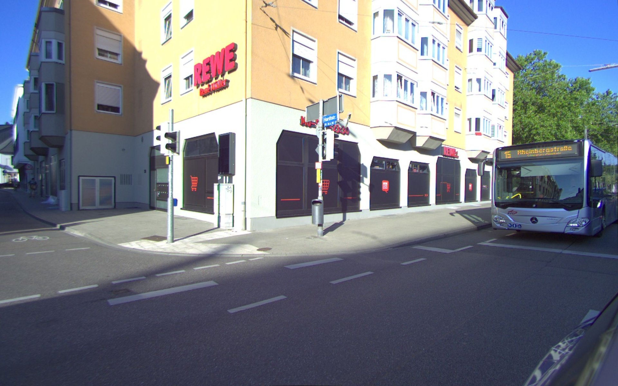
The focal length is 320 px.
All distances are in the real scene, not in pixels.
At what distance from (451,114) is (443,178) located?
423 centimetres

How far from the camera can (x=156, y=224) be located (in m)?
11.3

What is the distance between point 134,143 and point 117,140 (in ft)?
2.98

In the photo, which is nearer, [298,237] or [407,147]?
[298,237]

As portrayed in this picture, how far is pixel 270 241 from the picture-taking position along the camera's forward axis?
856 cm

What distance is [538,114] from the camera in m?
37.5

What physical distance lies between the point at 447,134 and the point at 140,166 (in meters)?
18.9

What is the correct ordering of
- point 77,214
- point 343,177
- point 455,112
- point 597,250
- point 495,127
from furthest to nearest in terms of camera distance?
point 495,127 → point 455,112 → point 77,214 → point 343,177 → point 597,250

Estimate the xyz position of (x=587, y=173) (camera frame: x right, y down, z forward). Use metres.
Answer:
(7.66, -0.40, 8.66)

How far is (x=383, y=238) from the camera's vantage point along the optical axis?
30.5 ft

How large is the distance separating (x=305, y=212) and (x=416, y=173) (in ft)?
30.1

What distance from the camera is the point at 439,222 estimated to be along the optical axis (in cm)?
1281

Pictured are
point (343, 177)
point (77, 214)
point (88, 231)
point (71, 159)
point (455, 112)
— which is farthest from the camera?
point (455, 112)

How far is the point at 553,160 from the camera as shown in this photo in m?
9.42

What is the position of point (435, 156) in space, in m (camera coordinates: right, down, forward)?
(7.99, -1.91, 19.61)

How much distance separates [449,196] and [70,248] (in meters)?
20.6

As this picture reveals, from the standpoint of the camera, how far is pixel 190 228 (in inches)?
406

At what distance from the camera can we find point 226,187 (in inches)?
416

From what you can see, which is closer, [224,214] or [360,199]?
[224,214]

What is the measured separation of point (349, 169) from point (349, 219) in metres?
2.08

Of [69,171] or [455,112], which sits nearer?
[69,171]

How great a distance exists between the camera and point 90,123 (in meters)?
17.1

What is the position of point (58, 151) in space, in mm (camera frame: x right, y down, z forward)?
(-15850, -2300, 20521)
